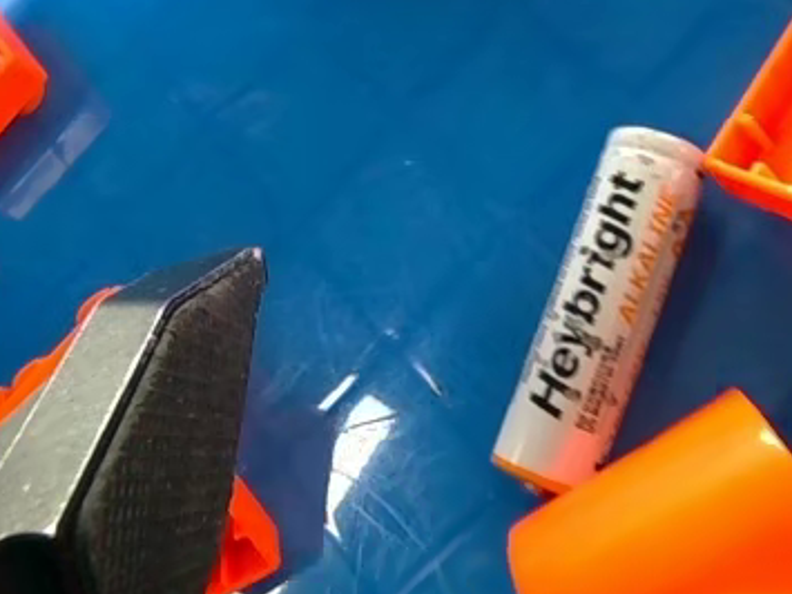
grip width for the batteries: 1.4 cm
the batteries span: 5.2 cm
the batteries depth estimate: 12.2 cm
